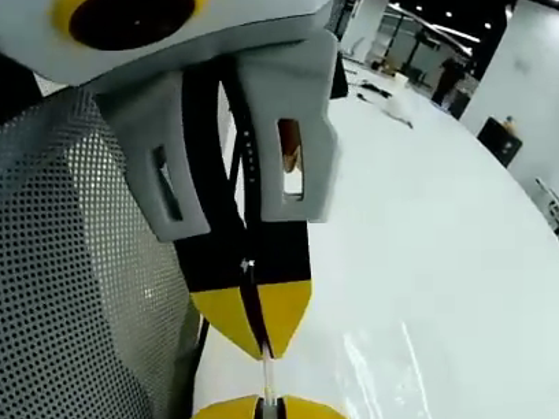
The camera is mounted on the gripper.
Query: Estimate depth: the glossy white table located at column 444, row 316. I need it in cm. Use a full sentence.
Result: The image puts the glossy white table located at column 444, row 316 at a depth of 27 centimeters.
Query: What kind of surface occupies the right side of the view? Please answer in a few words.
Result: A glossy white tabletop
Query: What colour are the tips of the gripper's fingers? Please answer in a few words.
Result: Yellow
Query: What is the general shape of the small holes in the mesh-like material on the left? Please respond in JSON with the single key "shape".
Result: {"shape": "round"}
